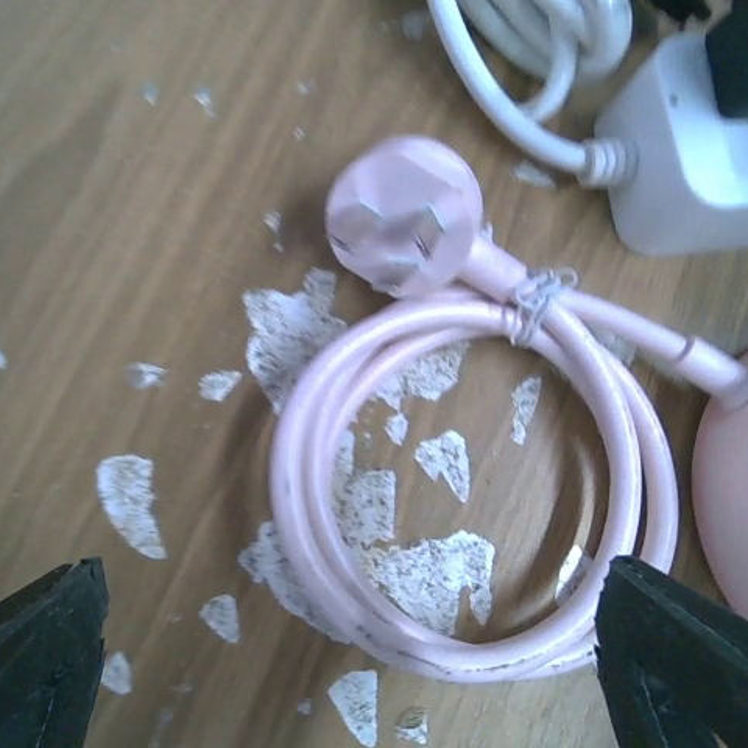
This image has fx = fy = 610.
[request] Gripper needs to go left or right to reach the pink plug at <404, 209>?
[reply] right
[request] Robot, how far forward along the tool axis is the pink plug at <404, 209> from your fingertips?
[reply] 7.3 centimeters
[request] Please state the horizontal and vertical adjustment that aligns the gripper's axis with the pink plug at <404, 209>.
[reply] right by 1.3 centimeters, up by 4.7 centimeters
